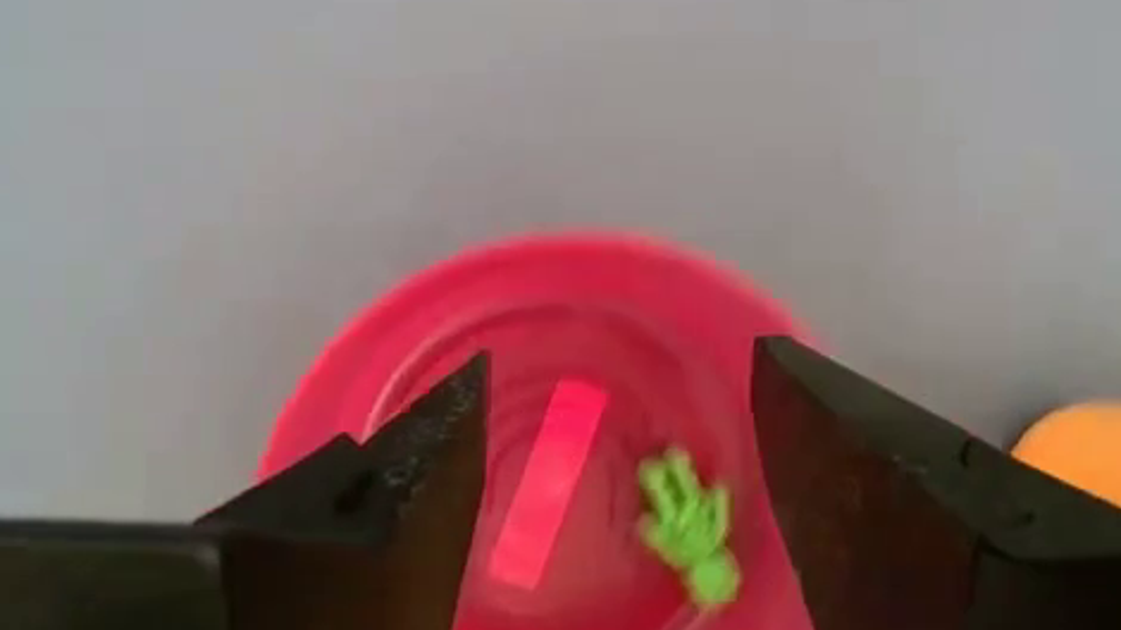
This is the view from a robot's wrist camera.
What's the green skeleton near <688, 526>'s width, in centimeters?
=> 2.0 centimeters
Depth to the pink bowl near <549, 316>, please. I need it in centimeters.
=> 17.5 centimeters, roughly.
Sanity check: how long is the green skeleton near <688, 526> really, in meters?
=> Around 0.035 meters, longest side.
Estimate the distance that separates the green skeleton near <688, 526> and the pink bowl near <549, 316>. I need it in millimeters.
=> 56 millimeters or so.
